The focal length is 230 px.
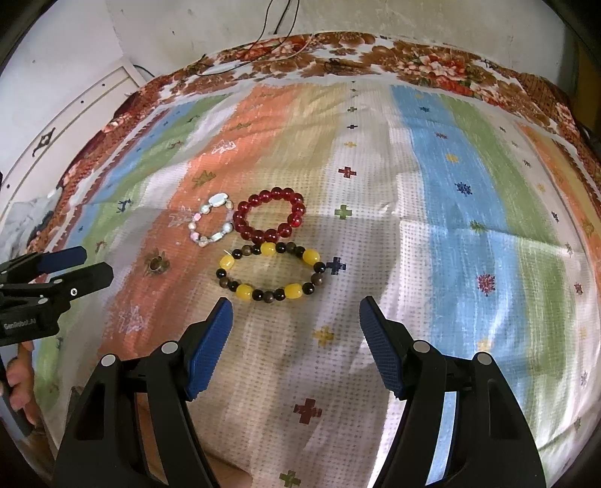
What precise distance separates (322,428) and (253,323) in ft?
0.318

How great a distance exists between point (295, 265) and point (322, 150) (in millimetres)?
163

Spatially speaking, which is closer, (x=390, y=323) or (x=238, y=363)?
(x=390, y=323)

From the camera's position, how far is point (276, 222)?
0.224 m

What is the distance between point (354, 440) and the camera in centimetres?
10.9

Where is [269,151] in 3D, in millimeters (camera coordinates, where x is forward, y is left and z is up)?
(296, 41, 130)

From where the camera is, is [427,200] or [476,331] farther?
[427,200]

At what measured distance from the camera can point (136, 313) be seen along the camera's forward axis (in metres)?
0.188

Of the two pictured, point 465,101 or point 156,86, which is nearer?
point 465,101

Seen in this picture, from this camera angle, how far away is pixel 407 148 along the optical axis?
25.6 centimetres

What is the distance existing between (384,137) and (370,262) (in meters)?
0.194

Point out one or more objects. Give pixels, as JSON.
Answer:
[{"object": "white cabinet", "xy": [75, 124]}, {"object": "small metal ring", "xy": [156, 264]}]

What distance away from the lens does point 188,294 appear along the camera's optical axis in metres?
0.194

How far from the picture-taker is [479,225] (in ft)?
0.605

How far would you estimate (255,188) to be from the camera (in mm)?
257

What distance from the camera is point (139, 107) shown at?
0.616m

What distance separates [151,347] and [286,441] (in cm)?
14.4

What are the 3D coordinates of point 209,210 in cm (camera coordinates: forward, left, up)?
(25.1, 10.5, 4.2)
